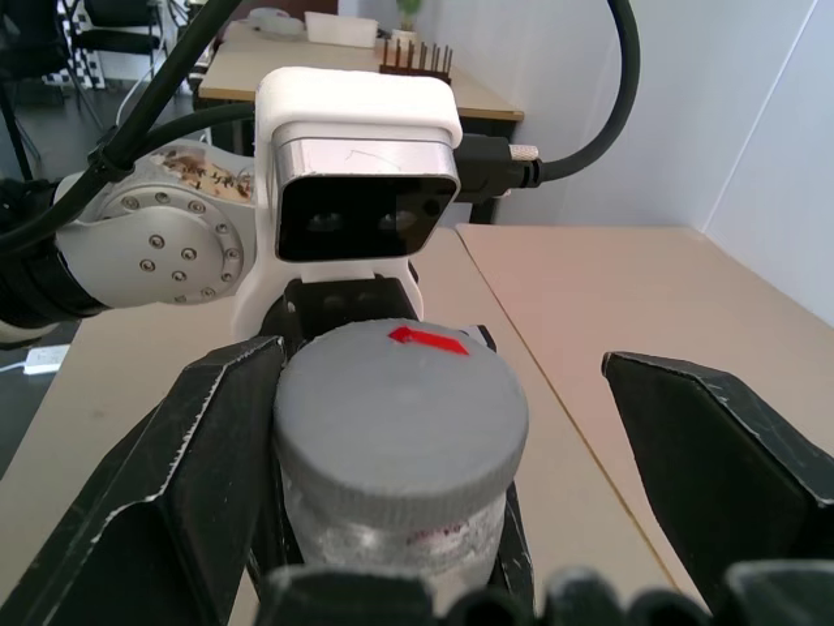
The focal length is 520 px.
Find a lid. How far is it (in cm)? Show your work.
Pixel: (403, 417)
Edges: (276, 424), (527, 424)
Span in the image = 527 − 276 = 251 px
Real span ≈ 4.3 cm
Depth = focal length × real span ÷ span in the image = 520 × 4.3 ÷ 251 = 8.9 cm
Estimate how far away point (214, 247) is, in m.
0.192
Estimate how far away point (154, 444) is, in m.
0.062
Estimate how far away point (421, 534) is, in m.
0.079
